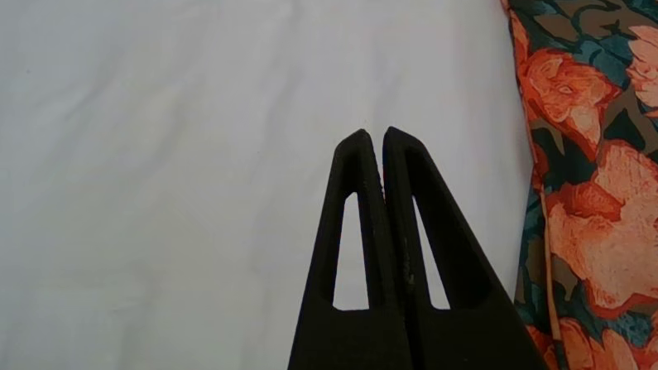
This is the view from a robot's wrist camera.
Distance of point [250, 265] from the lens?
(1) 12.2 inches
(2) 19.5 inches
(1) 12.2 inches
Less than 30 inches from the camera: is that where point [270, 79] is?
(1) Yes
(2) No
(1) Yes
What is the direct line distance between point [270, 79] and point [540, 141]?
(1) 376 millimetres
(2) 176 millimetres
(2) 176 millimetres
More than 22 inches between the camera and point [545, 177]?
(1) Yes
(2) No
(2) No
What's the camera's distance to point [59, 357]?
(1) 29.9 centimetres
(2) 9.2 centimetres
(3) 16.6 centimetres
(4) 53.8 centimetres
(1) 29.9 centimetres
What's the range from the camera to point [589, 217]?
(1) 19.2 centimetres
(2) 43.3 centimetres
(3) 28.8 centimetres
(3) 28.8 centimetres
